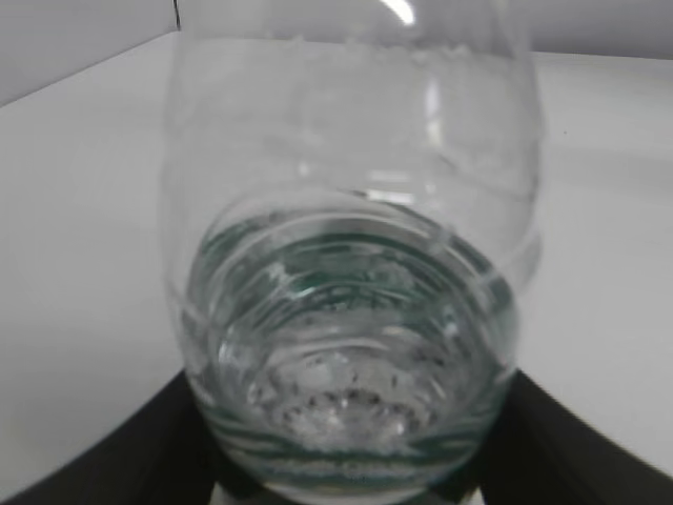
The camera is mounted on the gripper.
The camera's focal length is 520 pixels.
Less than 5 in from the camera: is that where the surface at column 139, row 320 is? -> no
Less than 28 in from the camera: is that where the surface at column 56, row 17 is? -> yes
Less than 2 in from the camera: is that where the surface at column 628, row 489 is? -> no
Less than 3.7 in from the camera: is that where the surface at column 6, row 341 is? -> no
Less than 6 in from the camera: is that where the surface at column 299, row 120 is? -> no
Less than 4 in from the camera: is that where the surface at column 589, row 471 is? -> yes
